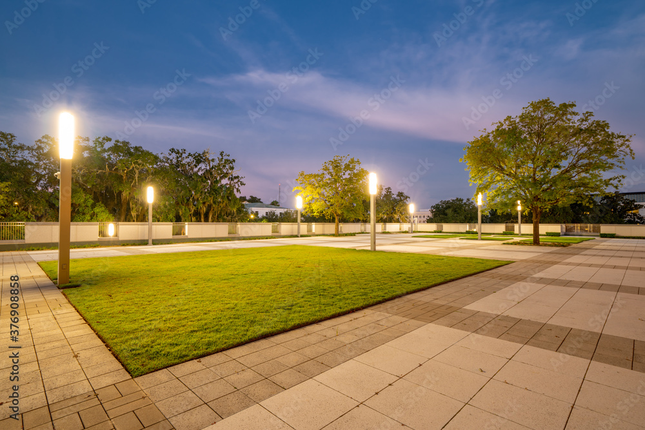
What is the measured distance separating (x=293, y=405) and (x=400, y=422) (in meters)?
0.94

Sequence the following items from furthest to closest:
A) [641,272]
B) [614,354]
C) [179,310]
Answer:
1. [641,272]
2. [179,310]
3. [614,354]

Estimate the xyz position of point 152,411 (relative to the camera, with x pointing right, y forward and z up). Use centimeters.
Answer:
(-148, 271, -171)

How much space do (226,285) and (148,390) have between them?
4824 millimetres

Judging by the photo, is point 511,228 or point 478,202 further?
point 511,228

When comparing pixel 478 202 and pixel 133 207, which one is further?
pixel 133 207

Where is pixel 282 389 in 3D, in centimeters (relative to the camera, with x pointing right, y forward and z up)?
(-40, 306, -172)

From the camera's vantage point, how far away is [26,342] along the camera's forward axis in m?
4.30

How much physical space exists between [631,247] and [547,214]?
31.6m

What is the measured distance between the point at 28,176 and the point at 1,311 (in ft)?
103

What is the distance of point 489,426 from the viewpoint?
2.50 meters

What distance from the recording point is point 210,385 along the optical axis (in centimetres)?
313

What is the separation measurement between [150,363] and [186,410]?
3.72 ft

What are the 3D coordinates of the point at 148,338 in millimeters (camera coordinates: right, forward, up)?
(-2381, 4273, -1696)

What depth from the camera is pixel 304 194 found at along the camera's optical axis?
34688 mm

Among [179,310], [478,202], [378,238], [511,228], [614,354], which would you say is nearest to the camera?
[614,354]

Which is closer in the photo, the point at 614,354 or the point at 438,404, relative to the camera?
the point at 438,404

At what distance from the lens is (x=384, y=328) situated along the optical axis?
4883mm

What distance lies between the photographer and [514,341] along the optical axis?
4.37 meters

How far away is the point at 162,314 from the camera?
5316mm

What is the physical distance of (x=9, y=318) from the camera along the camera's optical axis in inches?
211

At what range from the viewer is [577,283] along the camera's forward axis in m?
8.41

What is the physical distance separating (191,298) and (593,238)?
125 feet
